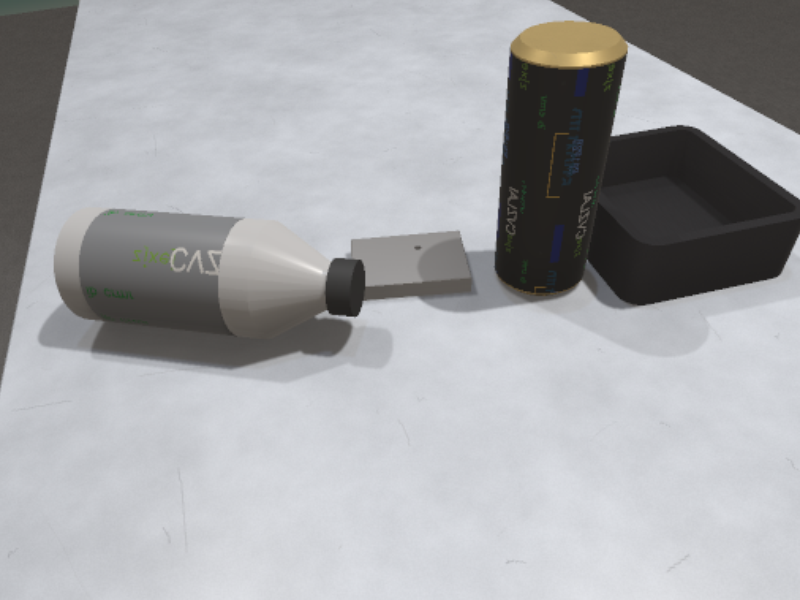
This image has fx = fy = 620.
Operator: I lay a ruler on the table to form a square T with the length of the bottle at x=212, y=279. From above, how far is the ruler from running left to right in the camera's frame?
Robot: 76 deg
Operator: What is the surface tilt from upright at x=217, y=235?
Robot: 79 deg
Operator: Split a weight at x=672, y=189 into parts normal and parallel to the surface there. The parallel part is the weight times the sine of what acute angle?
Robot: 0 deg
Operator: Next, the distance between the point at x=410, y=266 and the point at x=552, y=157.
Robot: 10.7 cm
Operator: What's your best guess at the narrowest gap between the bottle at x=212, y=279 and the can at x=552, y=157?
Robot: 8.1 cm
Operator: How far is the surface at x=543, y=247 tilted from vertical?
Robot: 0 deg
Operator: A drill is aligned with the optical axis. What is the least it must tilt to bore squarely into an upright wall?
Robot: 39 deg
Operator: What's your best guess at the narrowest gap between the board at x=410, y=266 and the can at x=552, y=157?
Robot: 1.6 cm
